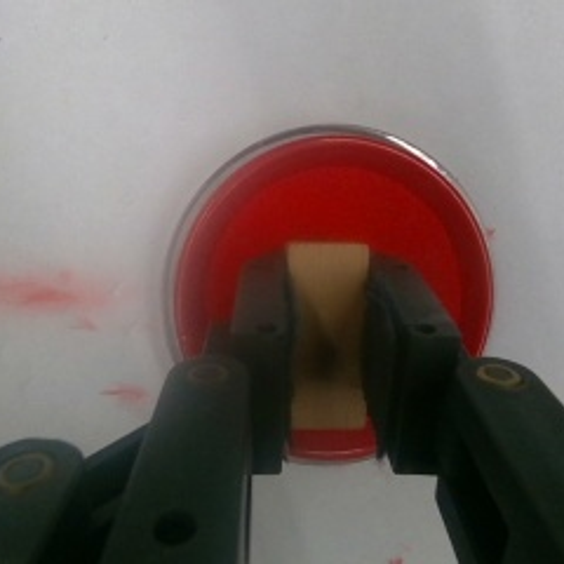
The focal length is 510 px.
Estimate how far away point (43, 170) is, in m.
0.120
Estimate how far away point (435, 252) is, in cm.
12.4
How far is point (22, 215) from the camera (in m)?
0.120
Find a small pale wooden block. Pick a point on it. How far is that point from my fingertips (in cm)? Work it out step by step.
Where the fingertips would meet: at (321, 311), depth: about 11.2 cm
Small pale wooden block: at (327, 264), depth: about 9.8 cm
Ahead = object depth - fingertip depth = 9.8 - 11.2 = -1.4 cm
Right of the fingertips: about 0.0 cm
Down from the fingertips: about -1.0 cm
Total distance = sqrt(ahead^2 + right^2 + down^2) = sqrt((-1.4)^2 + 0.0^2 + (-1.0)^2) = 1.7 cm
